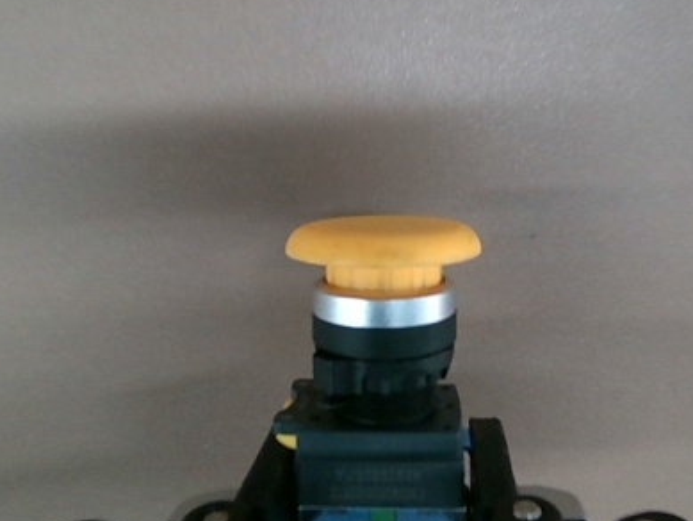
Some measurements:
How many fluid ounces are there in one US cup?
Eight fluid ounces.
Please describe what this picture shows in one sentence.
The picture shows a yellow-orange mushroom-shaped push button with a silver collar and a black body, positioned between dark gripper parts against a plain grey surface.
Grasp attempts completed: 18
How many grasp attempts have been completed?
A total of 18 grasp attempts have been completed.
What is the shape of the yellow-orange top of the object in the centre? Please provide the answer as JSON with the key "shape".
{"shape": "mushroom"}
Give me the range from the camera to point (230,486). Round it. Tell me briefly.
Estimated at 21 centimetres.
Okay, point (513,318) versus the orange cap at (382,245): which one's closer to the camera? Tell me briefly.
Closer: the orange cap at (382,245)
